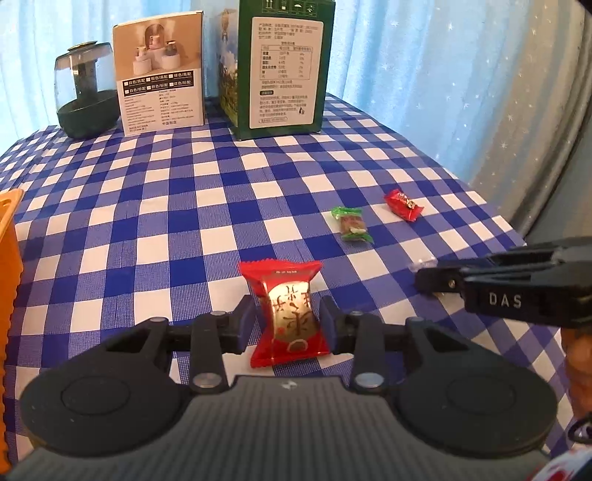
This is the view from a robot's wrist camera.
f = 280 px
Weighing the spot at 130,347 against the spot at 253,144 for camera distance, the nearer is the spot at 130,347.
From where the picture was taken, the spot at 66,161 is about 0.304 m away.
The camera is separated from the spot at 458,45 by 0.507 m.
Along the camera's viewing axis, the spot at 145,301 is 0.172 m out.
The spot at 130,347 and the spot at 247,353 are 0.092 m apart.
